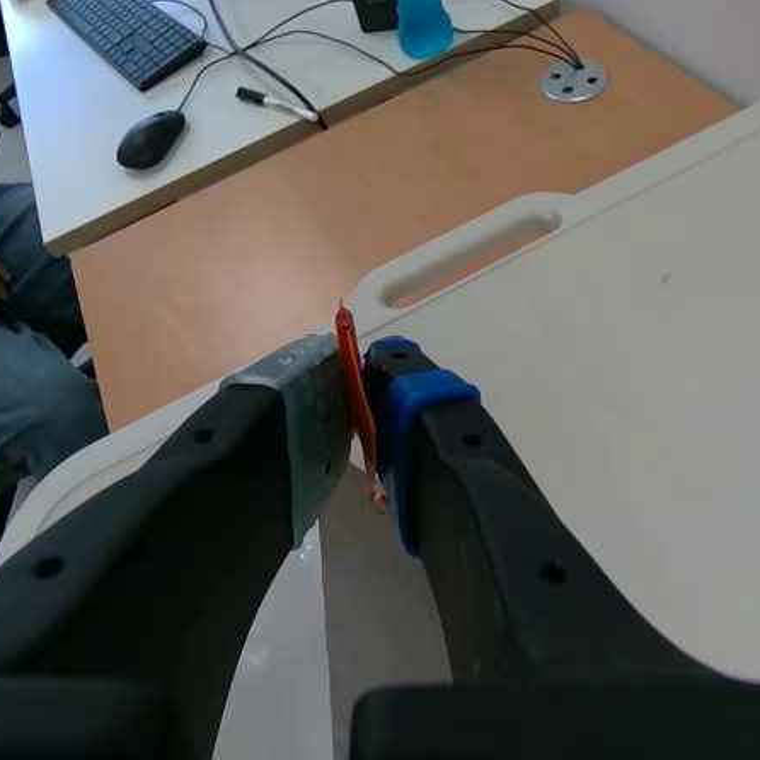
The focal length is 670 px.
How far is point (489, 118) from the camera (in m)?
0.747
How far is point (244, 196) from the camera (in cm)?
75.1
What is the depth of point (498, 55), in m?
0.808
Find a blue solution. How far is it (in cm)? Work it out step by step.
Pixel: (425, 31)
Edge pixels: (399, 24), (444, 9)
Apparent span = √((444 − 399)² + (24 − 9)²) = 47 px
Physical span ≈ 5.8 cm
Depth = focal length × physical span / apparent span = 670 × 5.8 / 47 = 82.7 cm
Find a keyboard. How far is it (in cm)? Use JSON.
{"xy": [137, 36], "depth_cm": 96.9}
